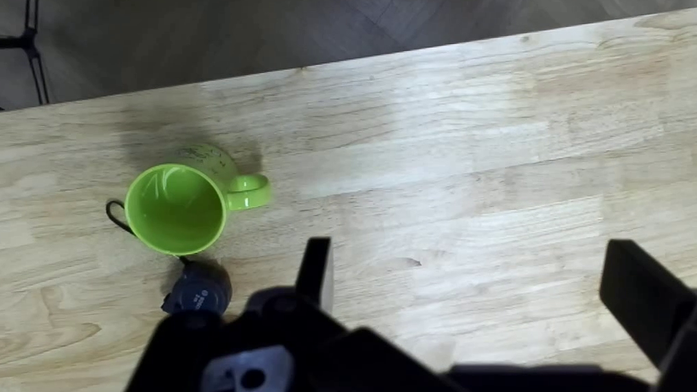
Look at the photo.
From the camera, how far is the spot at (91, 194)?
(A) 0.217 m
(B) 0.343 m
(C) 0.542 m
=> (C) 0.542 m
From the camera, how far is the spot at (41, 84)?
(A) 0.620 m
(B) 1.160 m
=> (B) 1.160 m
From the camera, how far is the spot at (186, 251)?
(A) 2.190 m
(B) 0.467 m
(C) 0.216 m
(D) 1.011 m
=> (B) 0.467 m
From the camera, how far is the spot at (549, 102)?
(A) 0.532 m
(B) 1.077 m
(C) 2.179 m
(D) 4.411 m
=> (A) 0.532 m
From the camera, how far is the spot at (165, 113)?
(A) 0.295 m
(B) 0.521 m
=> (B) 0.521 m
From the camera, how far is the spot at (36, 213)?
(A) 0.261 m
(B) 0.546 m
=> (B) 0.546 m
